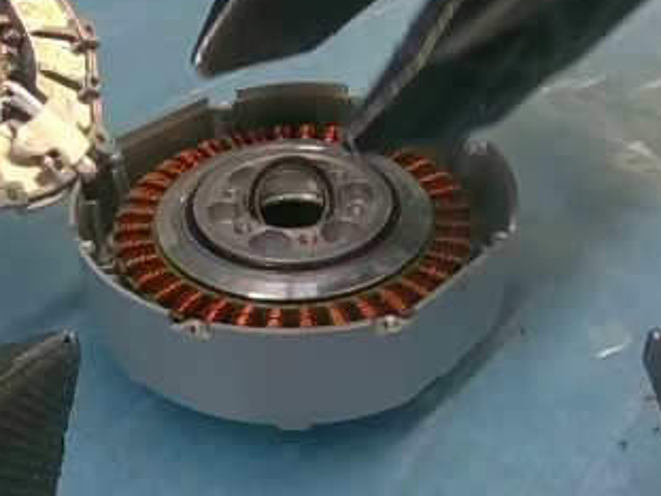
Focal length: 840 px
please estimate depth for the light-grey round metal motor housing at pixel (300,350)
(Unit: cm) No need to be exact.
15 centimeters
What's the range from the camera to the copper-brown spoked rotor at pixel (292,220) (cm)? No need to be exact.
18 centimeters
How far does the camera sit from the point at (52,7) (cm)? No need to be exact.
20 centimeters
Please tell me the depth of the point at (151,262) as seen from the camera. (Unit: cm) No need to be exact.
17 centimeters
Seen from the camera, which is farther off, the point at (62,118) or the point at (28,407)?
the point at (62,118)
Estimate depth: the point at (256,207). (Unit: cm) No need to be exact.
18 centimeters
